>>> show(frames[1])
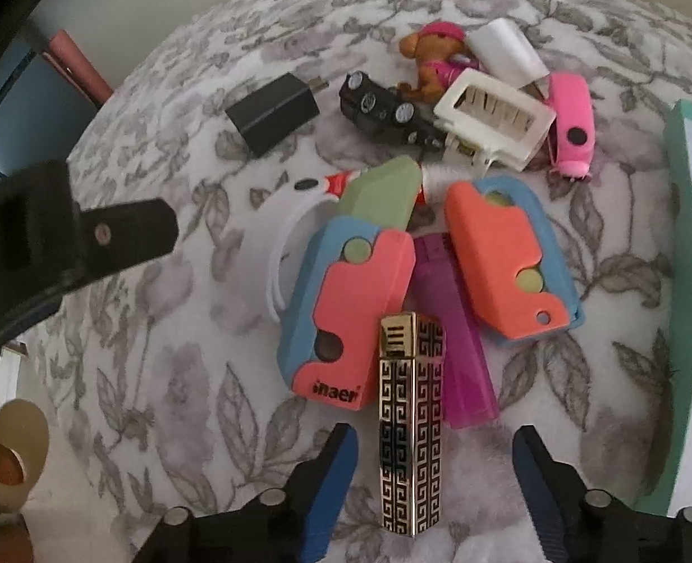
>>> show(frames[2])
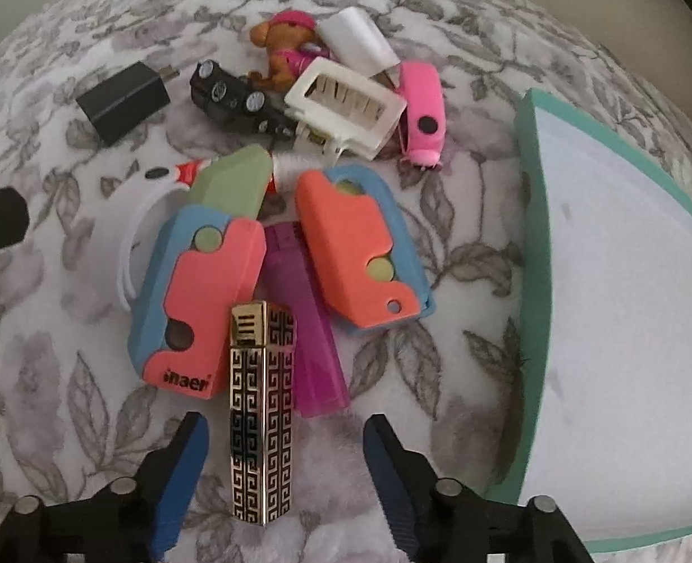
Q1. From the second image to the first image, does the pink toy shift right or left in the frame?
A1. right

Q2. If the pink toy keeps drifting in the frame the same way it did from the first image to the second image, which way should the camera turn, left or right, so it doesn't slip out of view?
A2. left

